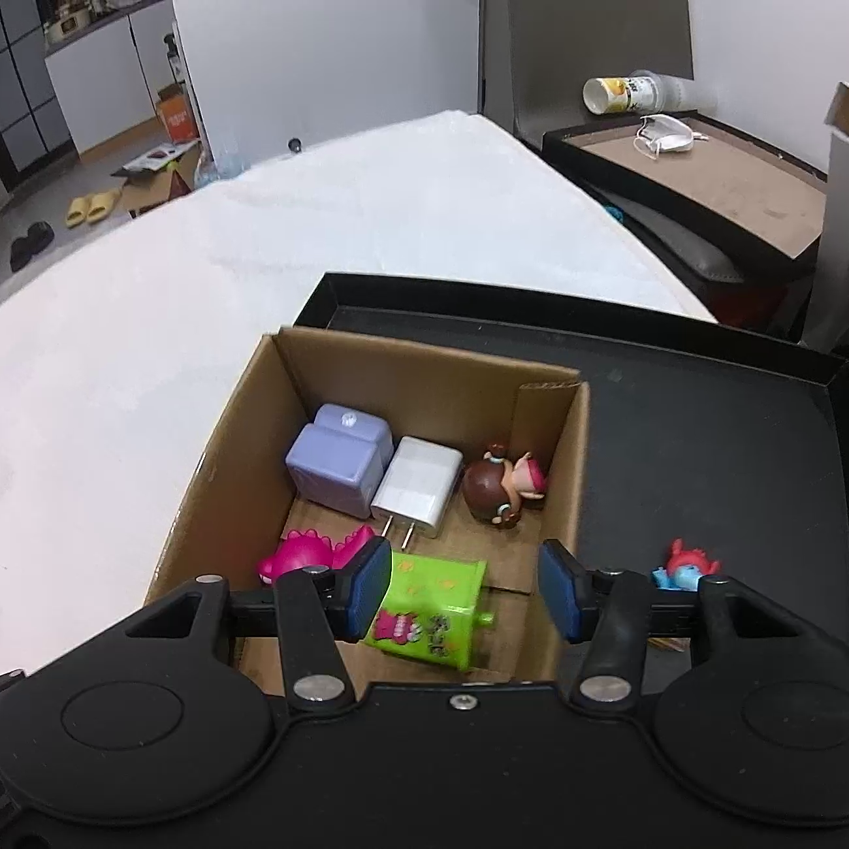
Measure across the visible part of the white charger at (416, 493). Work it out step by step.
True size ≈ 3.8 cm
Opposite edges: (382, 481), (447, 505)
Size in the image = √((447 - 382)² + (505 - 481)²) = 69 px
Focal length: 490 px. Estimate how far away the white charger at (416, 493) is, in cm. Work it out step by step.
Distance = focal length × true size / size in the image = 490 × 3.8 / 69 = 27.0 cm
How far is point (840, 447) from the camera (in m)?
0.291
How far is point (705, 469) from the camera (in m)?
0.292
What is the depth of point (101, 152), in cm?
170.5
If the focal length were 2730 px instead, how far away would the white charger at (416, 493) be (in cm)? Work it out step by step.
Distance = focal length × true size / size in the image = 2730 × 3.8 / 69 = 150.3 cm
